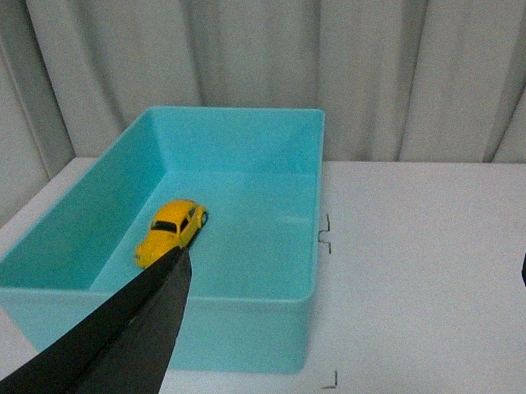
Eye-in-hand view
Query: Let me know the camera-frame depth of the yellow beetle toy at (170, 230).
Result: 41.8 centimetres
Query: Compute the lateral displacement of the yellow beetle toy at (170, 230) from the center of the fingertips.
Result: left 15.2 centimetres
